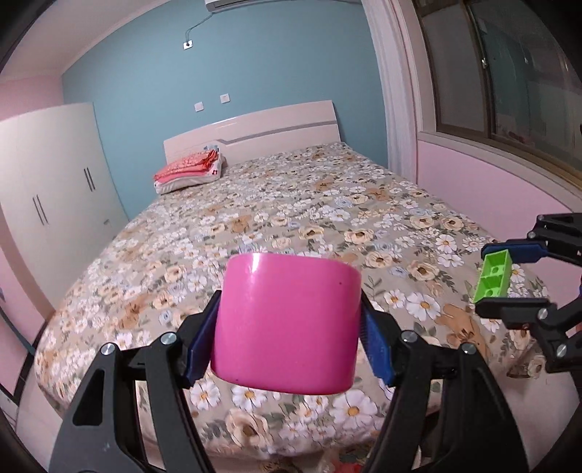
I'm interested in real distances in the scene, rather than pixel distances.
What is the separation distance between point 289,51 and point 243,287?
7.815 feet

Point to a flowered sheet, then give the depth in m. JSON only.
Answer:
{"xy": [291, 218], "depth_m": 0.855}

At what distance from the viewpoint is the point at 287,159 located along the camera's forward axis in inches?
71.64

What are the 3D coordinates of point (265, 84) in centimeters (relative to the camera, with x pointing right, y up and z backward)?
(-22.2, 148.6, -178.2)

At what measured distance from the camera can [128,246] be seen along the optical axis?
988 mm

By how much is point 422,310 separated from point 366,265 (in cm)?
20.0

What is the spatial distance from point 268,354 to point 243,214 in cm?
95.3

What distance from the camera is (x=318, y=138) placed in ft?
6.619

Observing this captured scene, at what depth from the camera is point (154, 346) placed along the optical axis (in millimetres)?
66

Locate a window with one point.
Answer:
[509, 73]

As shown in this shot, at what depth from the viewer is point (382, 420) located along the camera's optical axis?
25.0 centimetres

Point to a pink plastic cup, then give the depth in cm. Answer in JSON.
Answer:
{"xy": [287, 320], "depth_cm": 7.7}

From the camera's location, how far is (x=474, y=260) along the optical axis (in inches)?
17.62

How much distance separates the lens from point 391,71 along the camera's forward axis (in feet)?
4.692

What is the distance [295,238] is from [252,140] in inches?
64.04

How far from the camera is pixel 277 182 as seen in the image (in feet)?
4.340

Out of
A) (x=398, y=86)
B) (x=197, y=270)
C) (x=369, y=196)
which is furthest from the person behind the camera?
(x=398, y=86)

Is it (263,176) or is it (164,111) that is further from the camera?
(164,111)

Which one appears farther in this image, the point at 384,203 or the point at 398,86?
the point at 398,86

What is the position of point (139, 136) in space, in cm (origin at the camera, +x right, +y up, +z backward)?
(-163.4, 112.6, -186.2)
